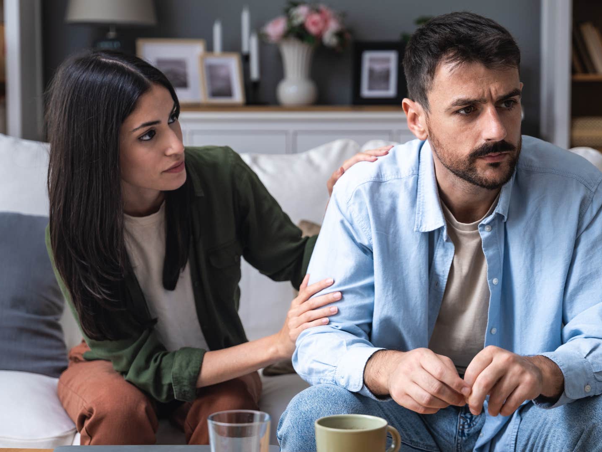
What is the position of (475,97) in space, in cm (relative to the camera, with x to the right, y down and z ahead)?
(27, -20, 125)

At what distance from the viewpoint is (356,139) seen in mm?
3868

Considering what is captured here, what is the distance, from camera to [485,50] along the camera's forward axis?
1.25m

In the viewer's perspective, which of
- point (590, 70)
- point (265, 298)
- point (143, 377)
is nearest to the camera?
point (143, 377)

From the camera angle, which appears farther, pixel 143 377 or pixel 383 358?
pixel 143 377

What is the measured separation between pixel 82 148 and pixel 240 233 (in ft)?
1.22

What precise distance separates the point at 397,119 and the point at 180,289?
2.40 metres

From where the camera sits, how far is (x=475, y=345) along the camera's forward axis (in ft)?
4.50

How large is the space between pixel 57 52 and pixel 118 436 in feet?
10.6

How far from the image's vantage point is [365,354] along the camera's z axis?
1.21 meters

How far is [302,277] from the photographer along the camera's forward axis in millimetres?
1658

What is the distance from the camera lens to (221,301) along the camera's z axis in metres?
1.64

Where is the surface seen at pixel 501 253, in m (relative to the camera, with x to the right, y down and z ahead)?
(0.34, 0.05, 1.34)

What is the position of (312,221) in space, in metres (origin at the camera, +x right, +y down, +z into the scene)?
(0.03, -0.01, 2.02)

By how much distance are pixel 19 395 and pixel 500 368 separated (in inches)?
39.9

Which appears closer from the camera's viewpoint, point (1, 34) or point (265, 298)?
point (265, 298)

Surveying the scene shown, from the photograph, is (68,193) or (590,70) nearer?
(68,193)

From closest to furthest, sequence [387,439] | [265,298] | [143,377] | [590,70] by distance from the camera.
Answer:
1. [387,439]
2. [143,377]
3. [265,298]
4. [590,70]

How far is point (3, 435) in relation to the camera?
5.06 ft

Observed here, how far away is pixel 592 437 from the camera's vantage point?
1.14 metres

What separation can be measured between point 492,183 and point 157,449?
25.5 inches

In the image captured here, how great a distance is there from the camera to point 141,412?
1.45 metres

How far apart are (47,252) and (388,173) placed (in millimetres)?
897
